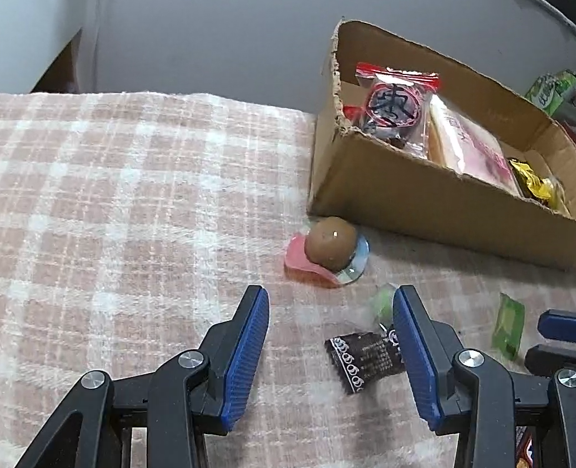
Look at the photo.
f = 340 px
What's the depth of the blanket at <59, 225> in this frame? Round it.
0.15 metres.
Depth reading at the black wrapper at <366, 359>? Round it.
0.15 metres.
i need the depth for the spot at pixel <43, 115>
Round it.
0.18 metres.
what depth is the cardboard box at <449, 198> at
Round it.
0.17 metres.
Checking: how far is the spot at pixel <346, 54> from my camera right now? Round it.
0.26 metres.
